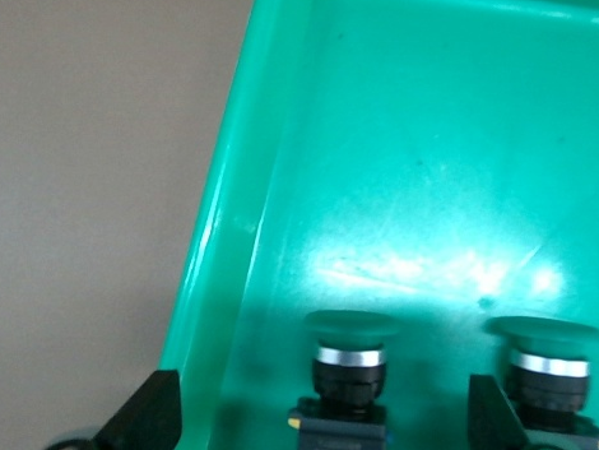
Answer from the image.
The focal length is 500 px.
- What's the left/right, up/down, in/out move that gets the jaws onto the green tray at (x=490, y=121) in centimetres?
= 7.1 right / 9.1 up / 7.6 forward
